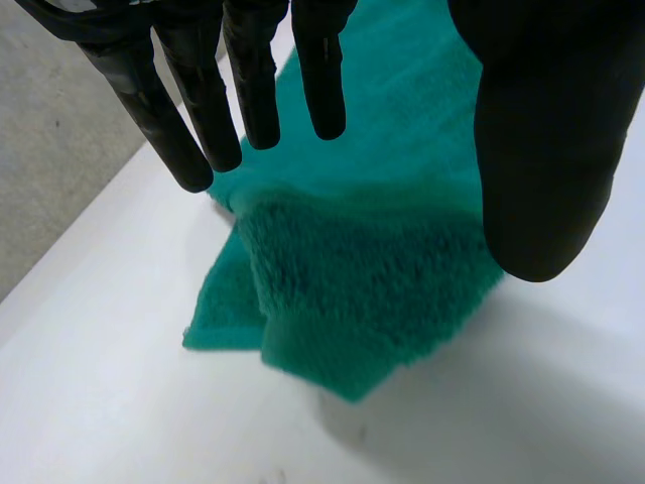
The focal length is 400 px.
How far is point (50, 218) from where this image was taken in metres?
0.576

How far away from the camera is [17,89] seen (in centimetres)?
51.3

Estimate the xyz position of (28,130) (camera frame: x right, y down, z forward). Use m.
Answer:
(-0.400, -0.156, 0.532)

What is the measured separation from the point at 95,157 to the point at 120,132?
0.175ft

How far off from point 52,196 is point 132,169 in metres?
0.120

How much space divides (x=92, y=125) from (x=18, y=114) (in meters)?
0.086

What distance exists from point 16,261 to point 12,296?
2.28 inches

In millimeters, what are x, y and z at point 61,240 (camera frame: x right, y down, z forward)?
(-377, -7, 566)

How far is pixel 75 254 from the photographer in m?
0.506

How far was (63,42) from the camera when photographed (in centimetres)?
52.8

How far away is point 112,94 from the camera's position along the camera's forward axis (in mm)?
580

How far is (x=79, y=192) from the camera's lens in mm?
589

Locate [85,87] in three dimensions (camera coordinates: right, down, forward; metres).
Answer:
(-0.338, -0.225, 0.556)

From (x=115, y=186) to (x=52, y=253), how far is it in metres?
0.127

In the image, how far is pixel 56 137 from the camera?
553 mm

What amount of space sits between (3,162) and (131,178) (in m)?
0.160

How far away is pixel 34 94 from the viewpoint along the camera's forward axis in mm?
524

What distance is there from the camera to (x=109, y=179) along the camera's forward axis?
608 millimetres
